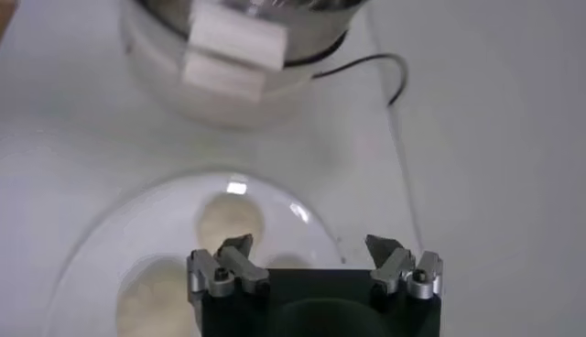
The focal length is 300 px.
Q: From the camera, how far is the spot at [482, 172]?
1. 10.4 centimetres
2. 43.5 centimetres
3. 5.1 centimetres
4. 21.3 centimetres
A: 2
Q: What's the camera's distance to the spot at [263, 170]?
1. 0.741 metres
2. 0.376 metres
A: 2
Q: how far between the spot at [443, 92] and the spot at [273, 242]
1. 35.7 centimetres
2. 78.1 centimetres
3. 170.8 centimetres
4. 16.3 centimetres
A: 1
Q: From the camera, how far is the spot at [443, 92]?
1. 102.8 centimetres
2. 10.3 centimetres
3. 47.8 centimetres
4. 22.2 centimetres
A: 3
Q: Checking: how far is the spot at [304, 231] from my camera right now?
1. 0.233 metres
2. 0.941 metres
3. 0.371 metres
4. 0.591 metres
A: 3
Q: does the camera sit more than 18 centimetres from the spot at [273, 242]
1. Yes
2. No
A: 1
